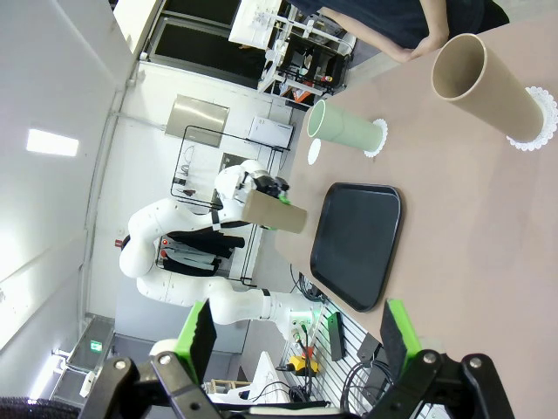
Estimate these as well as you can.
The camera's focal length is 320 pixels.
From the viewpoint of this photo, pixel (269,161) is 4628 mm away.
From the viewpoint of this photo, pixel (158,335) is 4200 mm away.
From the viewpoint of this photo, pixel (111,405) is 76 mm away.
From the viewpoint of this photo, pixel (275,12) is 2777 mm away.
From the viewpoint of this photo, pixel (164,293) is 949 mm away.
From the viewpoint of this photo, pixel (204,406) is 79 mm away.
